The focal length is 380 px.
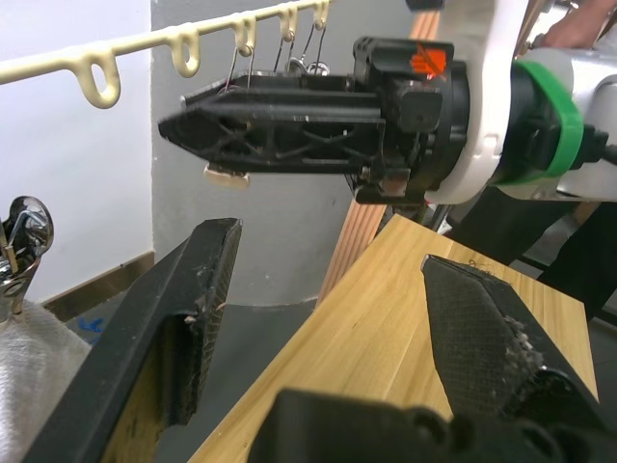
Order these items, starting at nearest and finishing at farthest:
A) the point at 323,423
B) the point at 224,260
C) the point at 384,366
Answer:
1. the point at 323,423
2. the point at 224,260
3. the point at 384,366

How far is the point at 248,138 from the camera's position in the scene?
0.12m

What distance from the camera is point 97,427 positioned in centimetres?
5.5

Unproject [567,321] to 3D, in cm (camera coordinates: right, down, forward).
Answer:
(29.2, 10.2, 42.4)

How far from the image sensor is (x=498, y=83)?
0.12 metres

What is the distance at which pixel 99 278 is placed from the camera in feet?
3.08

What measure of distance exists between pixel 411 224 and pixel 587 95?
0.43 metres

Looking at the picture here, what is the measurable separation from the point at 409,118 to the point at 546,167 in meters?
0.06

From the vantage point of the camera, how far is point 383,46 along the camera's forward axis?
0.12m

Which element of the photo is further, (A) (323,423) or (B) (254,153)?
(B) (254,153)

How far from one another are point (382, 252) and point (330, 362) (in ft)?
0.64

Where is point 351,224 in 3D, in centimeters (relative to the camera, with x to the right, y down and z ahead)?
(6.0, -1.0, 54.3)

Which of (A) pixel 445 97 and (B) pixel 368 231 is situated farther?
(B) pixel 368 231

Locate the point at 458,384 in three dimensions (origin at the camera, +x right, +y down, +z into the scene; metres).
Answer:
(0.032, 0.033, 0.081)

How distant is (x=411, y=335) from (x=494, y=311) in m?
0.34

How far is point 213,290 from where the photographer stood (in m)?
0.07

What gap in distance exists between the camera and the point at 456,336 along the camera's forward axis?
0.277ft

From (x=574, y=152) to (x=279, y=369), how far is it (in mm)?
295

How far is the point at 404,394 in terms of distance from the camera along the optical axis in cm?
33.6

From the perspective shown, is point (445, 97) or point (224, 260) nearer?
point (224, 260)

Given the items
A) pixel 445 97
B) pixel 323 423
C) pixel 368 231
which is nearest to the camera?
pixel 323 423

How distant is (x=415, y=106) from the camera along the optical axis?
11.6 centimetres
